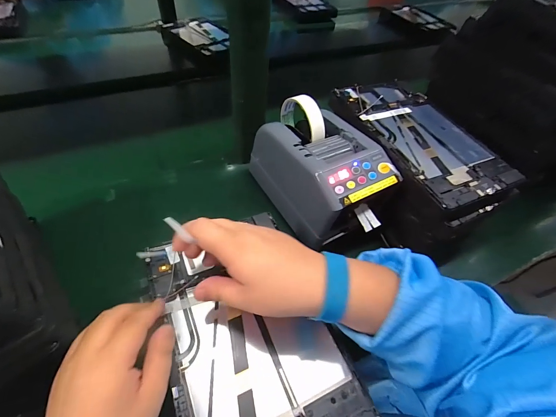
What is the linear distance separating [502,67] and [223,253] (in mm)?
536

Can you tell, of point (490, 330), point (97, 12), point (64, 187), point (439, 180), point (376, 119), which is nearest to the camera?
point (490, 330)

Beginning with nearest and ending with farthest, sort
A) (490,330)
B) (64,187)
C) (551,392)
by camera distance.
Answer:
(551,392), (490,330), (64,187)

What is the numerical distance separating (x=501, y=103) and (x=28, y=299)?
0.659 m

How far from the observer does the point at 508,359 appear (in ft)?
0.733

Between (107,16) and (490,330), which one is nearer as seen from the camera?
(490,330)

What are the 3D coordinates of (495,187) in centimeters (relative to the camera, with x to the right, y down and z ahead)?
(26.0, -2.5, 34.0)

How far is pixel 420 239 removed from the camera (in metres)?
0.370

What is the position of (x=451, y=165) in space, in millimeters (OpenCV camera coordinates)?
(219, -55, 360)

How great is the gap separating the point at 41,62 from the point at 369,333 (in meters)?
1.387

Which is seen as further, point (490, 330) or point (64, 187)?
point (64, 187)

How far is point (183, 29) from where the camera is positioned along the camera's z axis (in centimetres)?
91.4

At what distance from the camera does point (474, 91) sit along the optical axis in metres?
0.496

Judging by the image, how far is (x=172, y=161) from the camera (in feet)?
1.694

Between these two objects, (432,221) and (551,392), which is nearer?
(551,392)

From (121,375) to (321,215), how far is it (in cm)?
24.1

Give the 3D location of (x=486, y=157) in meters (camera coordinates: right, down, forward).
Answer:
(0.278, -0.068, 0.380)

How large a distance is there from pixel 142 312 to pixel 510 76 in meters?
0.606

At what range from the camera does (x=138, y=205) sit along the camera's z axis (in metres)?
0.458

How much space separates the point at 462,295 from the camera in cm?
24.5

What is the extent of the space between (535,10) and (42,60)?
139.6 cm

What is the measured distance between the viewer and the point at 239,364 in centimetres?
24.8

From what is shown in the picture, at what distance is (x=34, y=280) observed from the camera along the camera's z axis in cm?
24.0
